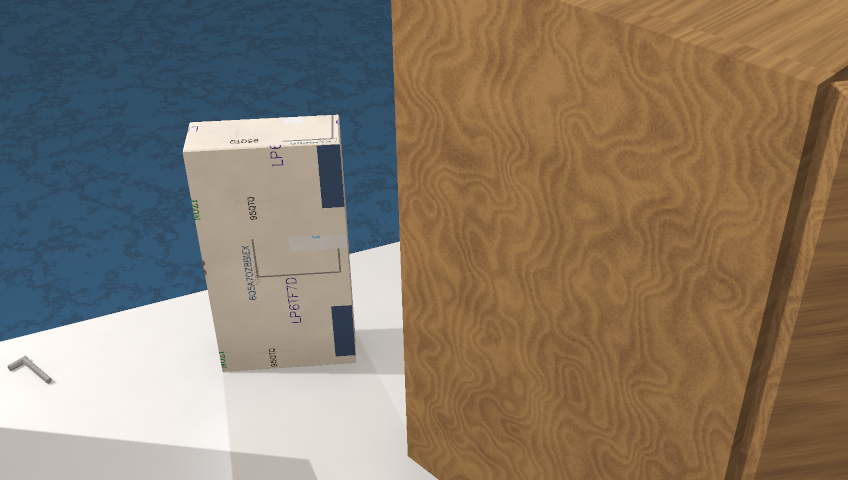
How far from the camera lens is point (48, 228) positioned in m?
2.341

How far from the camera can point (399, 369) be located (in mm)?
691

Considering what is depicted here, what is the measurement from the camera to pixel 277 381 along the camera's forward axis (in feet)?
2.241

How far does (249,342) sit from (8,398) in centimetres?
17.1

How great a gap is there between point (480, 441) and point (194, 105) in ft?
8.100

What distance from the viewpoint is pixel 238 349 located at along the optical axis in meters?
0.680

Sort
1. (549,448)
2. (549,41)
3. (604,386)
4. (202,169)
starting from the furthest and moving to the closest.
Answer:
(202,169) → (549,448) → (604,386) → (549,41)

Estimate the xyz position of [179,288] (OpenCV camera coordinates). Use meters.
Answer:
(-0.539, 0.107, 2.139)

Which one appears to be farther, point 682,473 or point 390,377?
point 390,377

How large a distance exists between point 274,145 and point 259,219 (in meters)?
0.055

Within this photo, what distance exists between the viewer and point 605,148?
0.392 m

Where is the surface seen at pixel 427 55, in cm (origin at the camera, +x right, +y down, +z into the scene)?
(0.2, -8.5, 44.7)

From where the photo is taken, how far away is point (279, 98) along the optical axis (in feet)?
9.485

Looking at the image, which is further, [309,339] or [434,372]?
[309,339]

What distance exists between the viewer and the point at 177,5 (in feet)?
11.532

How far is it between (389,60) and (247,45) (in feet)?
1.616

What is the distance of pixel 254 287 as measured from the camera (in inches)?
25.62
